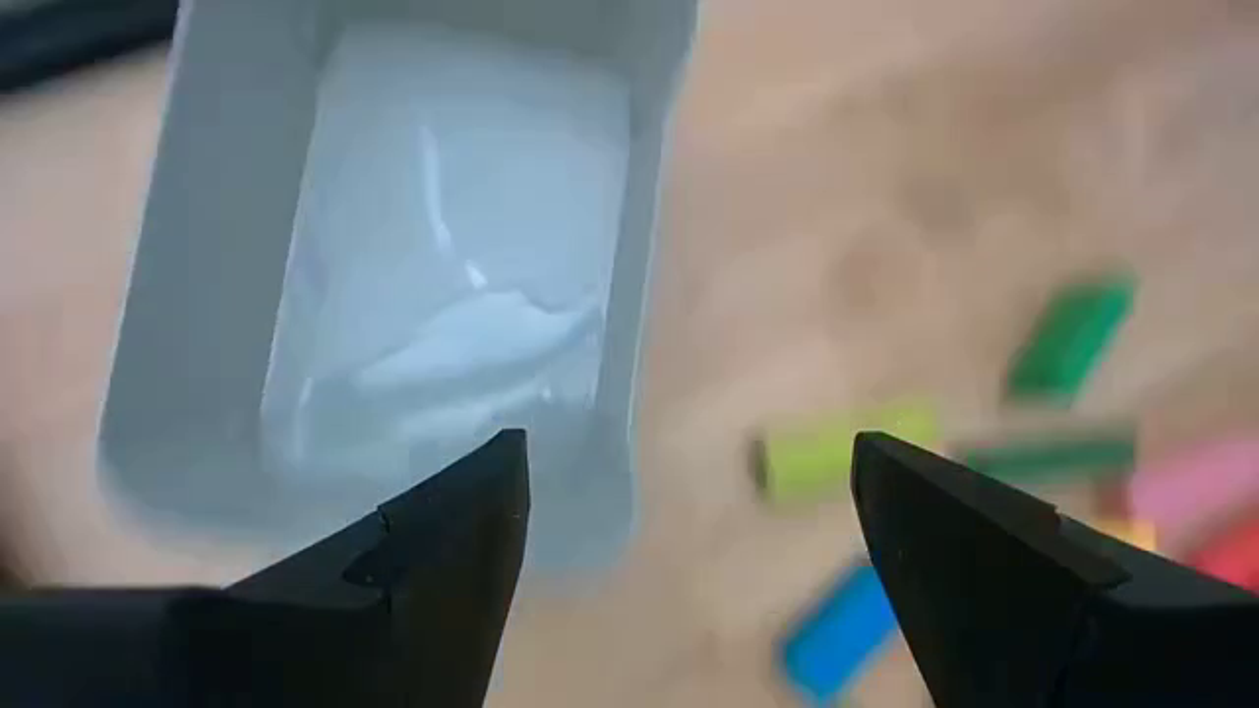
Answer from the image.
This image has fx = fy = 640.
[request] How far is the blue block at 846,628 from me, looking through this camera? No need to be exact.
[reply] Depth: 0.26 m.
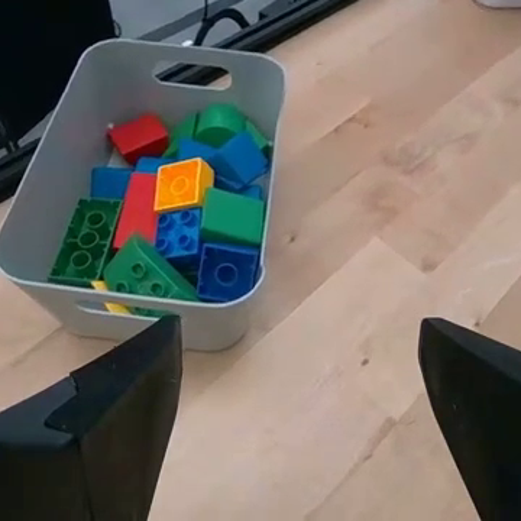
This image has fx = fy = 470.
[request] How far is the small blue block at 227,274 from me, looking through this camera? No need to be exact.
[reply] Depth: 0.28 m.
